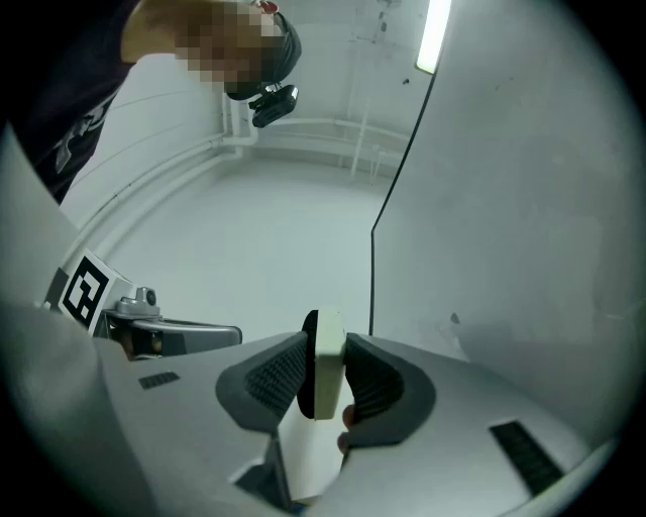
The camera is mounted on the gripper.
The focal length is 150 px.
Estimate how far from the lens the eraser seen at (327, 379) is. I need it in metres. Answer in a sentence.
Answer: The depth of the eraser seen at (327, 379) is 0.093 metres.
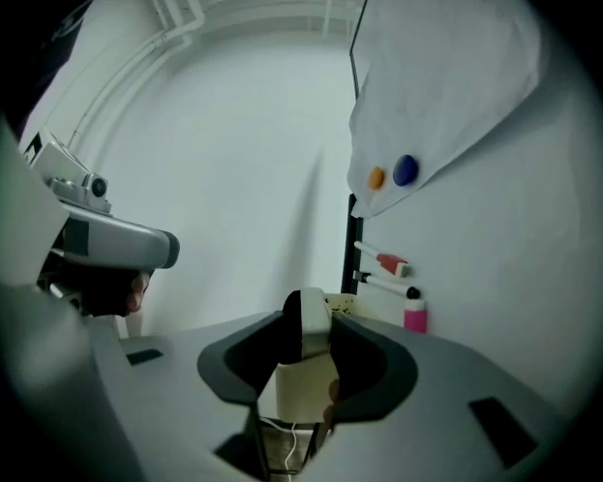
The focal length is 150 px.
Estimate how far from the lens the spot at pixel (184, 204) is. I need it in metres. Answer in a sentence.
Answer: The depth of the spot at pixel (184, 204) is 0.559 metres.
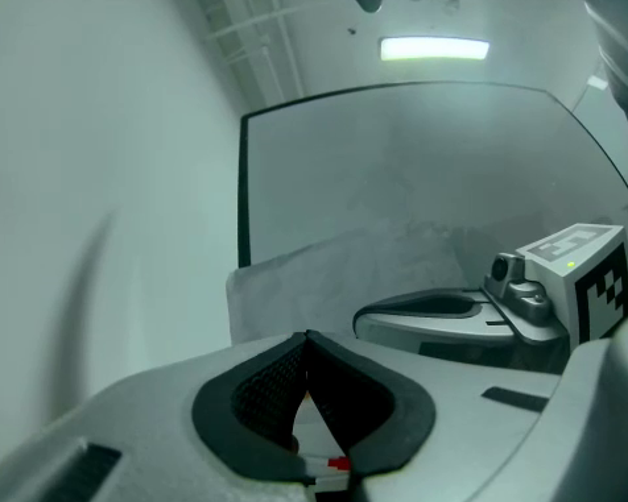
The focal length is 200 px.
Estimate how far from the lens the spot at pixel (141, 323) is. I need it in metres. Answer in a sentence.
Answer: The depth of the spot at pixel (141, 323) is 0.366 metres.
